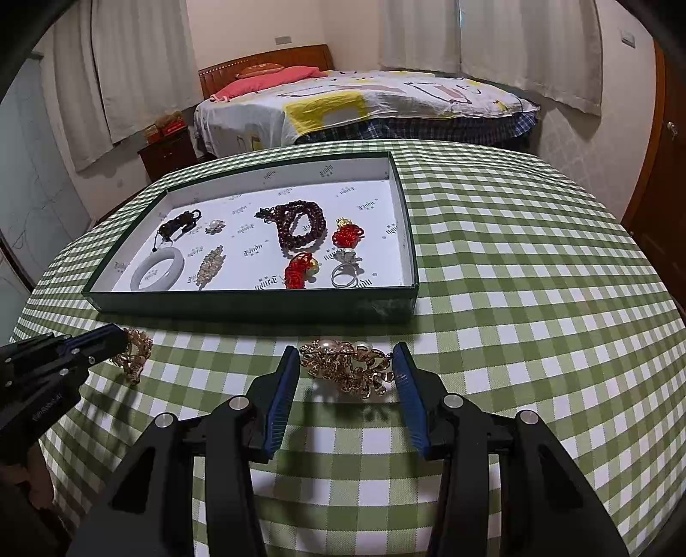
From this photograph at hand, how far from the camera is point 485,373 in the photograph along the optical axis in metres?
0.131

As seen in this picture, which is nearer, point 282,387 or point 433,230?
point 282,387

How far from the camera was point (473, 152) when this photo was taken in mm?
399

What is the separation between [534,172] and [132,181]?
2808mm

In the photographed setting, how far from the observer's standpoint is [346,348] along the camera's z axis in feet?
0.383

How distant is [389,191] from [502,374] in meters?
0.214

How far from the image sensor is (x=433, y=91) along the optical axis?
736 mm

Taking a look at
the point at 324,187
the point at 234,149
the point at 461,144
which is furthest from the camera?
the point at 234,149

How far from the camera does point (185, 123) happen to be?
5.493 feet

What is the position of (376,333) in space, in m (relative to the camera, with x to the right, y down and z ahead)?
(0.018, 0.029, 0.159)

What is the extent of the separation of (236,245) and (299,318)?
0.121 metres

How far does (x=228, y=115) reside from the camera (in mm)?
824

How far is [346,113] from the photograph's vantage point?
54.0cm

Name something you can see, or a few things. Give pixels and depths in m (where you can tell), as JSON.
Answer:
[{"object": "ring", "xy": [343, 274]}, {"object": "bed", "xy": [365, 103], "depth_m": 0.543}, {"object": "dark green tray", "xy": [257, 306], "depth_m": 0.155}, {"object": "gold chain bracelet", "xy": [135, 354]}, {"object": "white jade bangle", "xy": [157, 269]}]

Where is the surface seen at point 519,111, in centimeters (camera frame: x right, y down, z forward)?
(86.6, -87.9, 87.7)

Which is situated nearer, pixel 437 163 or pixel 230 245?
pixel 230 245

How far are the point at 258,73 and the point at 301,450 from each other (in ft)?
7.974

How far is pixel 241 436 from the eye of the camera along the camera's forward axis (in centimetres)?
6.4
